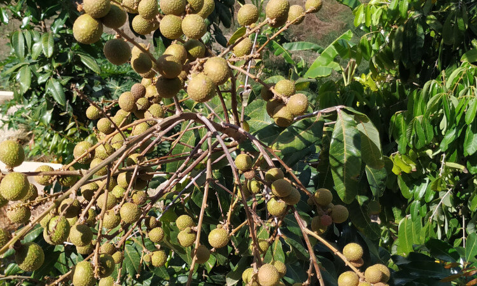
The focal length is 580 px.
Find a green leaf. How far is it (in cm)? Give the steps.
Pixel: (345, 157)
Edge pixels: (343, 112), (346, 203)
Size in pixels = sqrt((346 - 343)^2 + (203 - 112)^2) = 91 px
Real size: about 9.2 cm
Depth = focal length * real size / size in pixels = 580 * 9.2 / 91 = 58.6 cm
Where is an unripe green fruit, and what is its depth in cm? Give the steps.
Pixel: (87, 29)
Edge pixels: (76, 19), (98, 40)
Size in pixels = sqrt((98 - 76)^2 + (40 - 19)^2) = 30 px
Real size: about 2.5 cm
Depth = focal length * real size / size in pixels = 580 * 2.5 / 30 = 48.3 cm
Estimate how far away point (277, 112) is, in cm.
56.1
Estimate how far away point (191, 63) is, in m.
0.520
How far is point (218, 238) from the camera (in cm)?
53.6
